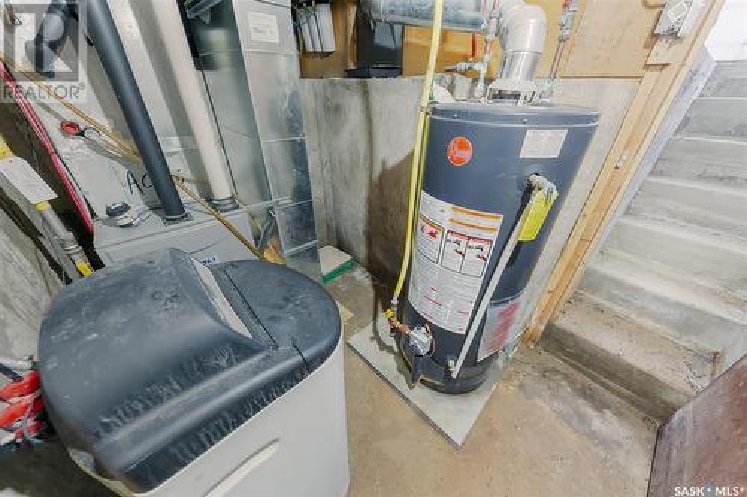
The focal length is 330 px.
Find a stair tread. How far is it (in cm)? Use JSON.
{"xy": [635, 344], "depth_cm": 133.7}
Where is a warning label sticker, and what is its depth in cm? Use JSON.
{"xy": [450, 261], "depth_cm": 95.5}
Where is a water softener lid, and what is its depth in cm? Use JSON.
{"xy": [177, 357], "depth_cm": 54.2}
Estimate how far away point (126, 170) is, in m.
1.209
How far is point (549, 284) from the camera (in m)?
1.339
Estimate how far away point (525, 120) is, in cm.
75.7
